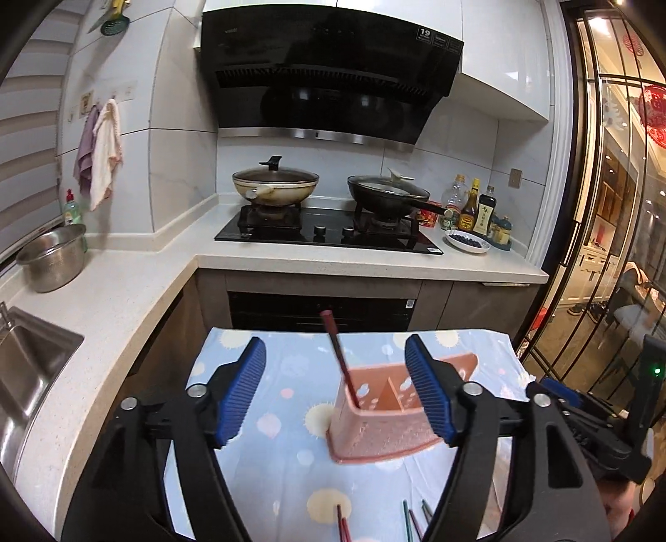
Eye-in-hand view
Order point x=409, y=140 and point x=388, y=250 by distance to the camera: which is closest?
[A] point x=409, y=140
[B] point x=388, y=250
B
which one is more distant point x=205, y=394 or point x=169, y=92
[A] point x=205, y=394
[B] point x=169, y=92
B
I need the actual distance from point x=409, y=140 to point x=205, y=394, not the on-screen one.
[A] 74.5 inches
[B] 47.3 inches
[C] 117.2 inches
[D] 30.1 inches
B
